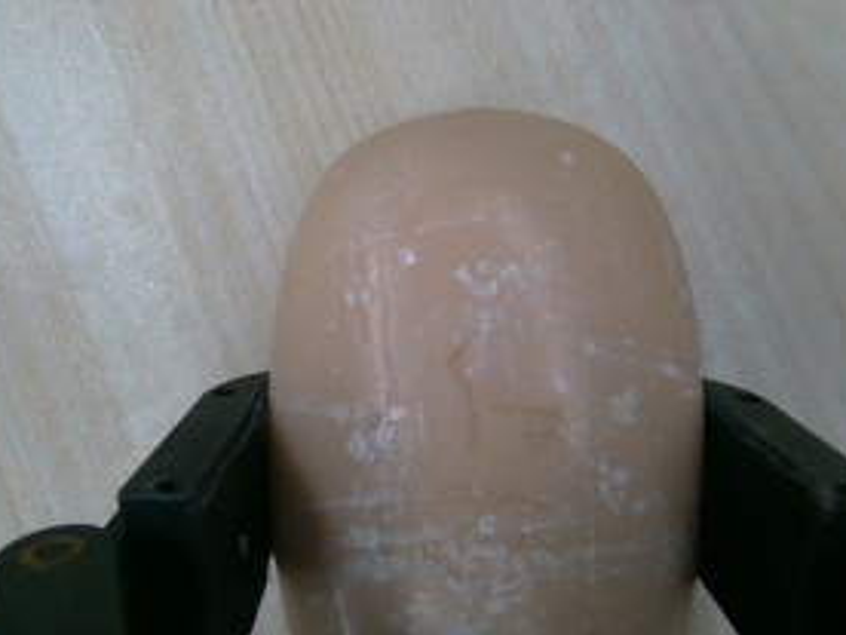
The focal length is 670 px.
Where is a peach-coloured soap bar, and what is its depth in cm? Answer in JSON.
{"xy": [485, 360], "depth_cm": 6.9}
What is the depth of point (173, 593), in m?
0.07
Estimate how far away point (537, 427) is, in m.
0.07
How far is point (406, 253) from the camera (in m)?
0.07
